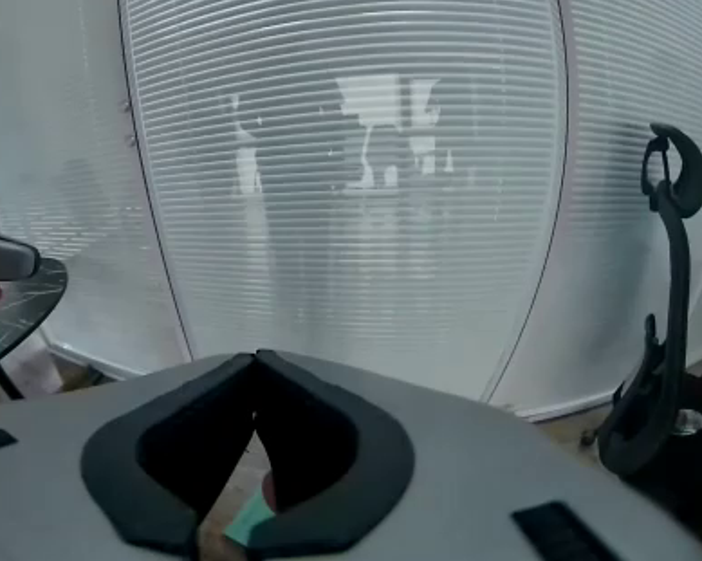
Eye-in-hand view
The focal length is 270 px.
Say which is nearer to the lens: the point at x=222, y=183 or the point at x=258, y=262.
The point at x=222, y=183.
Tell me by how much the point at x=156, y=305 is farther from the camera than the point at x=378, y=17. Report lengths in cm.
About 36.5 centimetres.
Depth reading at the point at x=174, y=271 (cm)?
About 71.8 centimetres.
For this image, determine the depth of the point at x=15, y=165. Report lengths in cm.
About 45.5 centimetres.
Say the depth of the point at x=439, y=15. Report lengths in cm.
About 42.5 centimetres.
